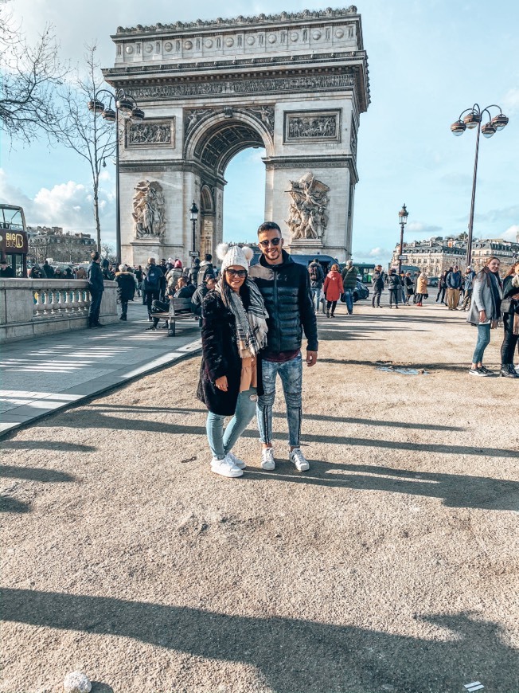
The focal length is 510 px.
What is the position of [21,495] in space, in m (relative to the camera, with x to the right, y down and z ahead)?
(-1.60, 1.00, 3.41)

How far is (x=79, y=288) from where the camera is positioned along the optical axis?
12.8 m

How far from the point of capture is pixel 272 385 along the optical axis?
399 cm

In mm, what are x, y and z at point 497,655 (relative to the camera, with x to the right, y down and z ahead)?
(958, 1243, 2039)

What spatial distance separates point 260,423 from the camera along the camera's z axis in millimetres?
4047

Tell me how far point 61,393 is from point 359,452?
145 inches

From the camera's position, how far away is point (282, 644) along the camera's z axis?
6.88 feet

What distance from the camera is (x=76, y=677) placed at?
74.0 inches

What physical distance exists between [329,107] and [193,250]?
11.1 meters

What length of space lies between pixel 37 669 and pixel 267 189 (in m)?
29.8

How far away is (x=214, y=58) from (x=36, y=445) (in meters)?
30.9

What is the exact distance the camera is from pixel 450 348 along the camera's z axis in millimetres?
10484

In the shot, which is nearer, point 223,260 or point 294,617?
point 294,617

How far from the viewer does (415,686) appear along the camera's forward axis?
1.90 metres

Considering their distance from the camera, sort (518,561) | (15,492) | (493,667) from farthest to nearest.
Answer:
1. (15,492)
2. (518,561)
3. (493,667)

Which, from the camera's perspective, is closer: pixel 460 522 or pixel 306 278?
pixel 460 522

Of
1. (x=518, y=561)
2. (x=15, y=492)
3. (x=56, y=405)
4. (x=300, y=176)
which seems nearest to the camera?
(x=518, y=561)

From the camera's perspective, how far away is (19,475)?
147 inches

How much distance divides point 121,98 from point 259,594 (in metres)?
24.1

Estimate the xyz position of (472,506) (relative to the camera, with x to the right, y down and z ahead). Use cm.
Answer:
(141, 106, 337)

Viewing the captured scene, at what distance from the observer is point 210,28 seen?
29.4 m

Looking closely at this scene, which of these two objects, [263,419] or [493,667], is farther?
[263,419]

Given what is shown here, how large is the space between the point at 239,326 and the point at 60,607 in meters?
1.97
